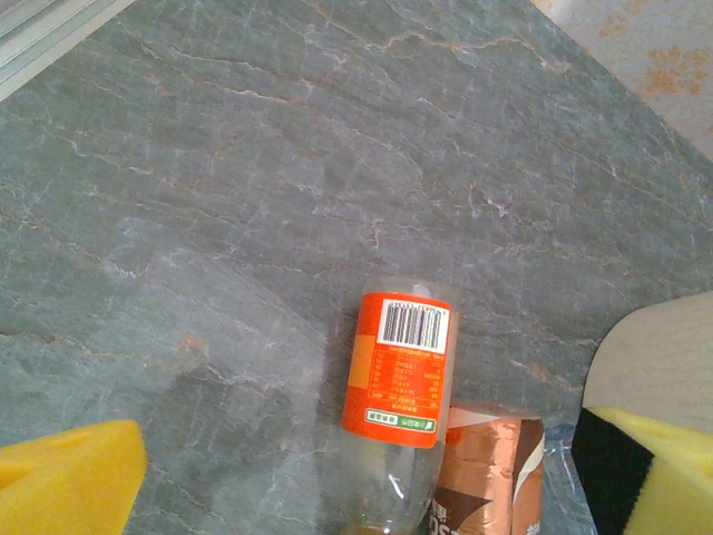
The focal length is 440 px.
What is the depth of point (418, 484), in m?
0.221
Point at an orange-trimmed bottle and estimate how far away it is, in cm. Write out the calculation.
Pixel: (397, 400)
Edge pixels: (345, 402), (446, 415)
Apparent span = sqrt((446 - 345)^2 + (415 - 402)^2) = 102 px
Physical span ≈ 5.3 cm
Distance from the camera = focal length * physical span / apparent span = 440 * 5.3 / 102 = 22.9 cm
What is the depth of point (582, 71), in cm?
41.5
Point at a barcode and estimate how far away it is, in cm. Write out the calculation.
Pixel: (417, 326)
Edge pixels: (381, 320), (446, 331)
Apparent span = sqrt((446 - 381)^2 + (331 - 320)^2) = 66 px
Physical span ≈ 3.5 cm
Distance from the camera = focal length * physical span / apparent span = 440 * 3.5 / 66 = 23.3 cm
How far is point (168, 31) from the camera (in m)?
0.294
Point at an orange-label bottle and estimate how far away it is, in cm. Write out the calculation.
Pixel: (397, 376)
Edge pixels: (387, 442), (410, 295)
Apparent span = sqrt((410 - 387)^2 + (442 - 295)^2) = 149 px
Physical span ≈ 7.5 cm
Distance from the camera = focal length * physical span / apparent span = 440 * 7.5 / 149 = 22.1 cm
